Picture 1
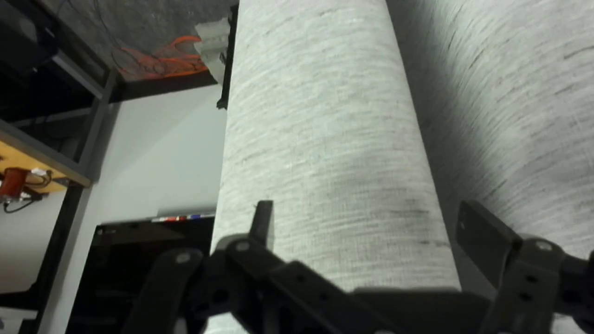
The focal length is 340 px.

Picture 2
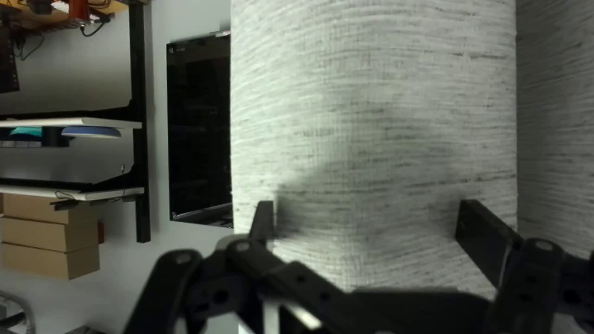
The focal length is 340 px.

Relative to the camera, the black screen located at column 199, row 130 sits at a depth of 1.9 meters.
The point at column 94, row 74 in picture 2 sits 2.1 meters from the camera.
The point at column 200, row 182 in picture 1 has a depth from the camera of 1.9 meters.
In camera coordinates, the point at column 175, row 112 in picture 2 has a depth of 1.9 meters.
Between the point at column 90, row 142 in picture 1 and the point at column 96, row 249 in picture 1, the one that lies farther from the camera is the point at column 90, row 142 in picture 1.
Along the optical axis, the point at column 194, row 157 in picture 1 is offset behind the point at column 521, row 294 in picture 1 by 1.9 meters.
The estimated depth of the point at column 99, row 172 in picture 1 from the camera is 2.0 meters.
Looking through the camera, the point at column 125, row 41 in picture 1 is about 2.0 meters away.
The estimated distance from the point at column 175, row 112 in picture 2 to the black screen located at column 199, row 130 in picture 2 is 0.2 meters.
